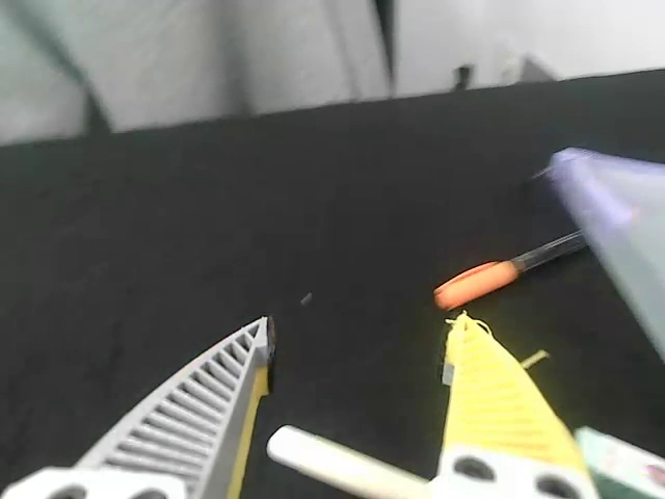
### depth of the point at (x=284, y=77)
53.8 centimeters

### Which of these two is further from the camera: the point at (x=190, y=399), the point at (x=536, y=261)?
the point at (x=536, y=261)

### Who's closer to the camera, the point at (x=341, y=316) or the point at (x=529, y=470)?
the point at (x=529, y=470)

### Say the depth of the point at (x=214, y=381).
10.0 centimeters

